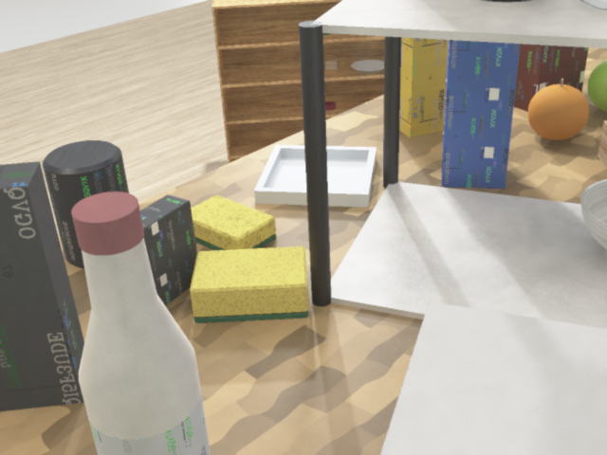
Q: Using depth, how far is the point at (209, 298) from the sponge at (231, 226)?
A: ~12.4 cm
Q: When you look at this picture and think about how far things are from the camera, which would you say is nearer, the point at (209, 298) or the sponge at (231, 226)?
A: The point at (209, 298) is nearer the lens.
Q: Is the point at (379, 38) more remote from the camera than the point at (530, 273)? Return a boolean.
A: true
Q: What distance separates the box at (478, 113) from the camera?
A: 78.7 cm, roughly.
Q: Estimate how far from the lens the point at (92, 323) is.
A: Around 35.2 cm.
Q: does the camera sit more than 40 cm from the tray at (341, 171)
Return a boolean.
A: true
